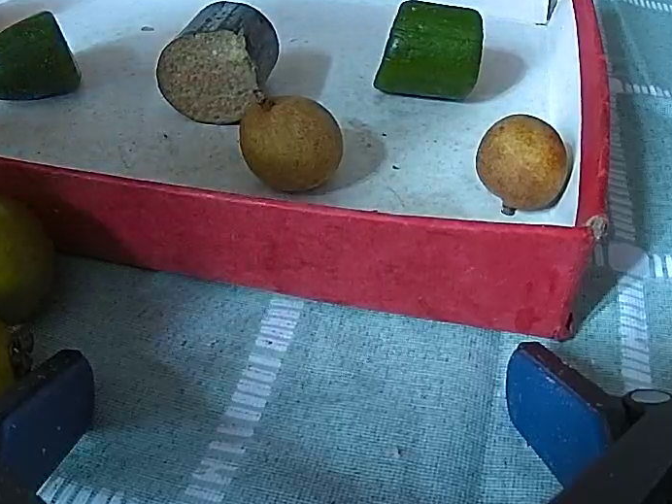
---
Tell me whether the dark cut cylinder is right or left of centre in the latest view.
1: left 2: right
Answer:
1
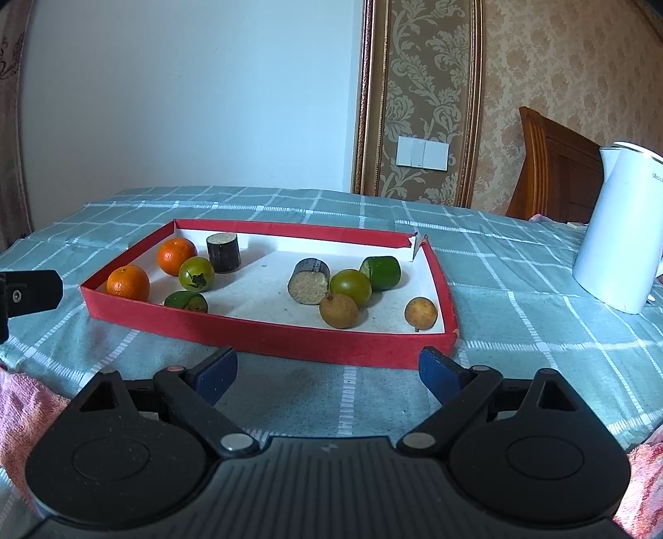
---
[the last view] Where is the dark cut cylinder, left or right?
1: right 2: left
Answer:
2
